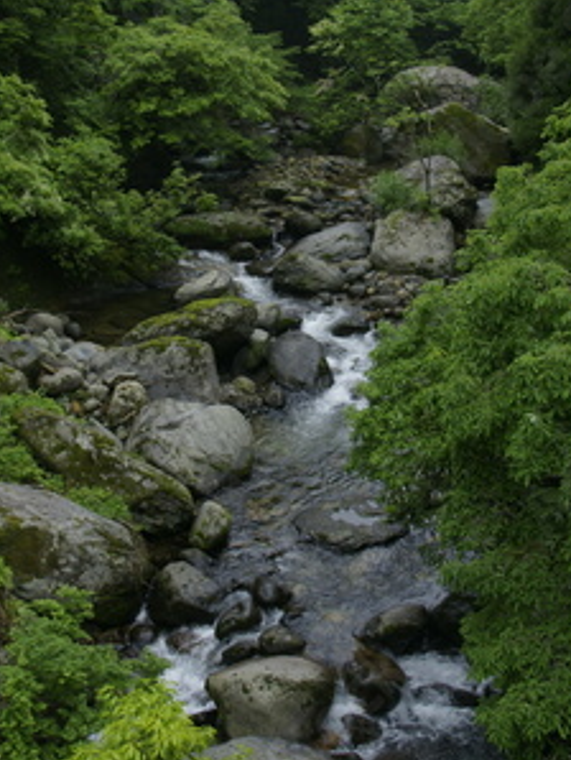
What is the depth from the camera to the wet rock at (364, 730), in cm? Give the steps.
Edges: (353, 713), (365, 745)
Actual size parallel to the image plane ≈ 28.0 cm
Size in pixels = √((365 - 353)² + (745 - 713)²) = 34 px
Focal length ≈ 760 px
Distance = focal length · actual size / size in pixels = 760 · 28.0 / 34 = 625.9 cm
